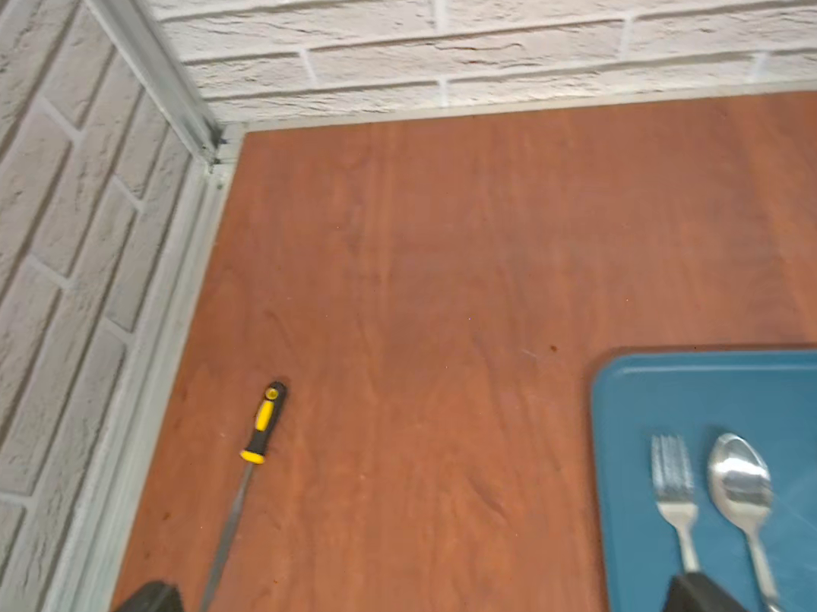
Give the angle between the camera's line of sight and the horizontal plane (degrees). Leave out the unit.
59
